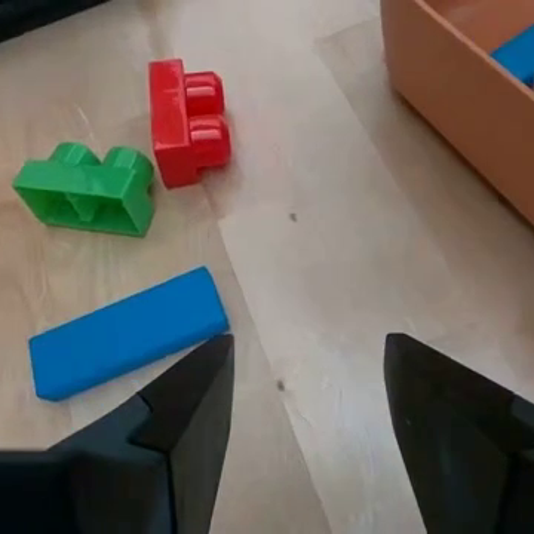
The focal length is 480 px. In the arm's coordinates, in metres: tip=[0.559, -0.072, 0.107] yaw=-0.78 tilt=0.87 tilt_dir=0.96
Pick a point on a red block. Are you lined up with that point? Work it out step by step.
Red block: at (187, 95)
Where the gripper would land if it went straight down: (340, 429)
Error right in the image ~ -0.065 m
Error up in the image ~ 0.164 m
Image right, in the arm's axes = (cos(yaw), sin(yaw)) = (cos(-0.78), sin(-0.78)) = (0.711, -0.703)
Image up, in the arm's axes = (-sin(yaw), cos(yaw)) = (0.703, 0.711)
Move = error right * image right + error up * image up = -0.065 * (0.711, -0.703) + 0.164 * (0.703, 0.711) = (0.069, 0.162) m
Target = tip + move = (0.559, -0.072) + (0.069, 0.162) = (0.628, 0.090) m
Length of the move = sqrt(0.069**2 + 0.162**2) = 0.176 m
Lined up (within 0.02 m)? 0.176 >= 0.02, so no
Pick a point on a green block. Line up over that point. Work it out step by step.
Green block: at (85, 193)
Where the gripper would land if it went straight down: (340, 429)
Error right in the image ~ -0.110 m
Error up in the image ~ 0.105 m
Image right, in the arm's axes = (cos(yaw), sin(yaw)) = (cos(-0.78), sin(-0.78)) = (0.711, -0.703)
Image up, in the arm's axes = (-sin(yaw), cos(yaw)) = (0.703, 0.711)
Move = error right * image right + error up * image up = -0.110 * (0.711, -0.703) + 0.105 * (0.703, 0.711) = (-0.004, 0.152) m
Target = tip + move = (0.559, -0.072) + (-0.004, 0.152) = (0.555, 0.080) m
Length of the move = sqrt((-0.004)**2 + 0.152**2) = 0.152 m
Already lined up (within 0.02 m)? 0.152 >= 0.02, so no
